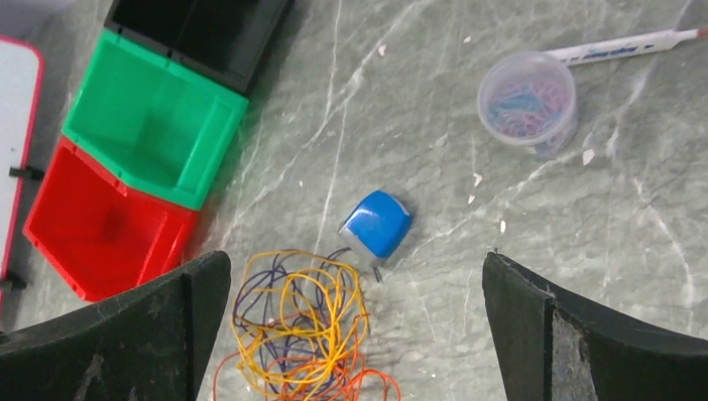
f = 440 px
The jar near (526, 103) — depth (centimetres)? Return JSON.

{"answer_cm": 27.4}

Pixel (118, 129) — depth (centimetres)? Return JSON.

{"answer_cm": 51.7}

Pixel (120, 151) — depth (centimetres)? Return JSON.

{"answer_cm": 48.3}

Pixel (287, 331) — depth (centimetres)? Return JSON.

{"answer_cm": 38.2}

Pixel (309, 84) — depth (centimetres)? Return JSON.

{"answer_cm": 42.6}

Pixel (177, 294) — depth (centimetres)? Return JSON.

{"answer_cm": 11.3}

